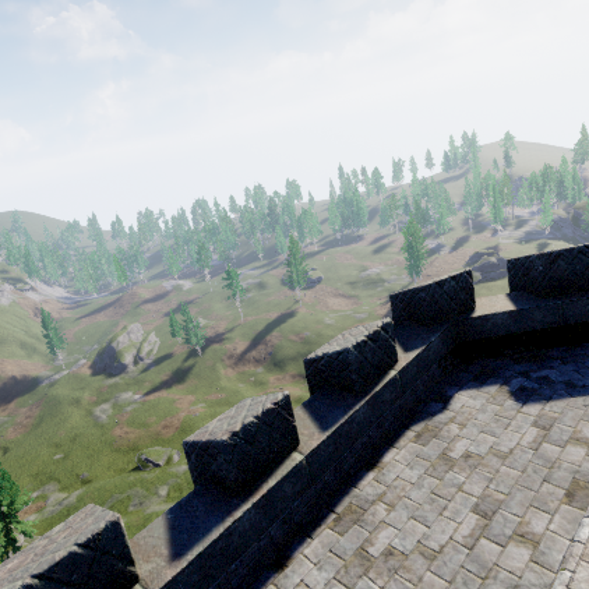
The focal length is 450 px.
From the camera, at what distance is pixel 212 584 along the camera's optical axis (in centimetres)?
581

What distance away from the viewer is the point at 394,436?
343 inches

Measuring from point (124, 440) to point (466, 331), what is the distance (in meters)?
57.9

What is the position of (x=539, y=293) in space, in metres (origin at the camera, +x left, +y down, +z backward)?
(-5.26, -0.08, -10.58)

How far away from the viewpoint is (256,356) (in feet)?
263

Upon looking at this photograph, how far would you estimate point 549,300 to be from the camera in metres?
10.4

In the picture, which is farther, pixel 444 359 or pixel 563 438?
pixel 444 359

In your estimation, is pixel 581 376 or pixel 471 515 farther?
pixel 581 376

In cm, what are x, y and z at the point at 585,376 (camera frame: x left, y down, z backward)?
(-549, 150, -954)

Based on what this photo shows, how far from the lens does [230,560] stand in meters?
6.00

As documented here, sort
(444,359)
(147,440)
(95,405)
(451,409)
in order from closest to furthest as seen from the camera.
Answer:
(451,409) < (444,359) < (147,440) < (95,405)

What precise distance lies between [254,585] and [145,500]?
43157 millimetres

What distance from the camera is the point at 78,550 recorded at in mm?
4750

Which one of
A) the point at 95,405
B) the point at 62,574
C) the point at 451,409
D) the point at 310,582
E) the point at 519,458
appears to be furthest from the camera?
the point at 95,405

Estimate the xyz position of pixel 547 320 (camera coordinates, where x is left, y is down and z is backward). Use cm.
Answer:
(-532, 49, -1041)

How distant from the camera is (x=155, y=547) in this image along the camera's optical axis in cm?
575

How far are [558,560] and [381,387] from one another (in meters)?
3.16

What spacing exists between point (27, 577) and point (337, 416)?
187 inches

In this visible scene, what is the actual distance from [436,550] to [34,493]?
5861 cm

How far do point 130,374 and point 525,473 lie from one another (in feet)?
256

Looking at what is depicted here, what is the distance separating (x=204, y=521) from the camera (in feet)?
19.8

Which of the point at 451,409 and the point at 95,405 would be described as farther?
the point at 95,405

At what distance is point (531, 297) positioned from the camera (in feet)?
35.2
